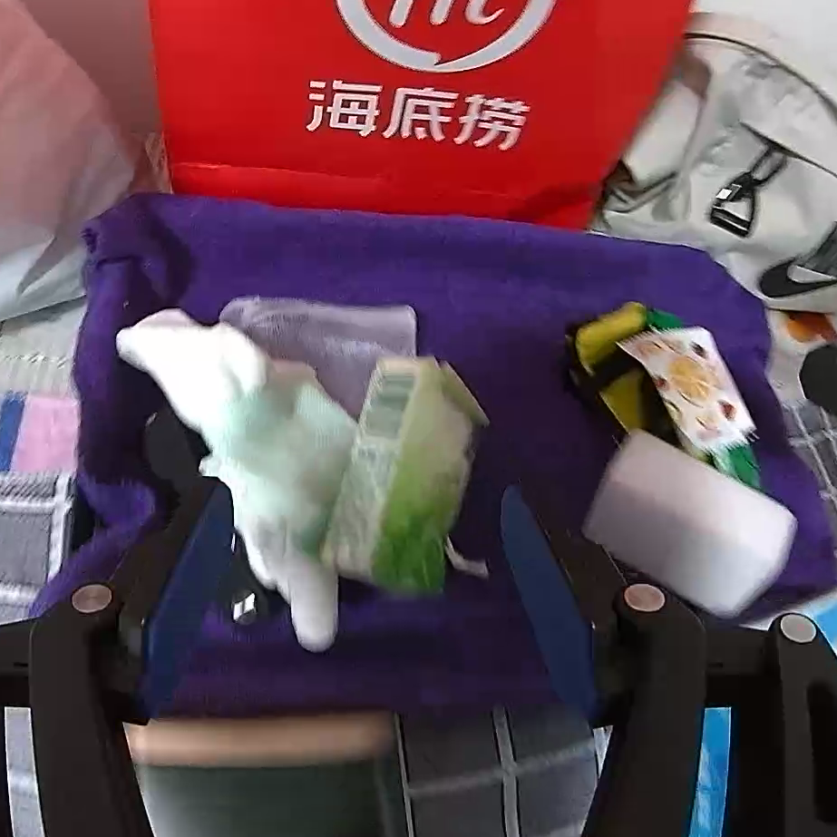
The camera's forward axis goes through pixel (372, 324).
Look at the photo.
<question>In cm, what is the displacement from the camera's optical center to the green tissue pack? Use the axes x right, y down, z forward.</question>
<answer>(1.1, 4.2, 16.8)</answer>
